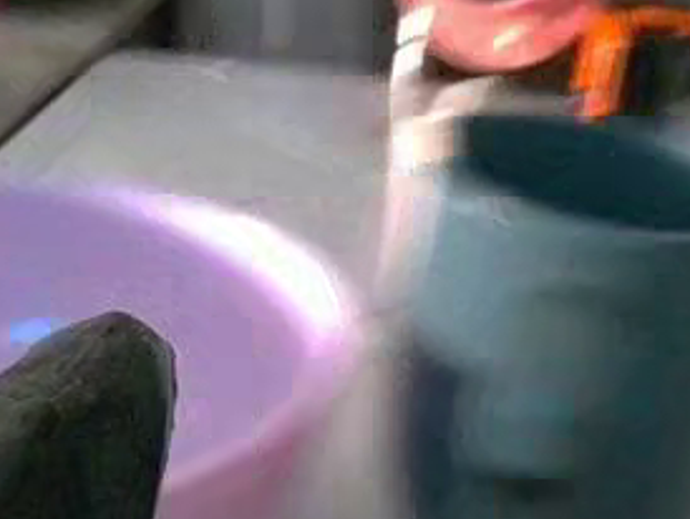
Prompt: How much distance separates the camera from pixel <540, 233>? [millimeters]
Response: Measured from the camera, pixel <540, 233> is 190 mm away.

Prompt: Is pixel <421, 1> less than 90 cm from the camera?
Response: yes

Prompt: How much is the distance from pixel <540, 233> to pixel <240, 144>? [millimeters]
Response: Taking depth into account, pixel <540, 233> and pixel <240, 144> are 364 mm apart.

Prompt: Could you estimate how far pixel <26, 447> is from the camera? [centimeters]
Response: Seen from the camera, pixel <26, 447> lies at a depth of 7.2 cm.

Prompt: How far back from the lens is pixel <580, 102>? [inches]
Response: The estimated depth of pixel <580, 102> from the camera is 25.2 in.

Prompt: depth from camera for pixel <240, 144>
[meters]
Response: Looking through the camera, pixel <240, 144> is about 0.538 m away.

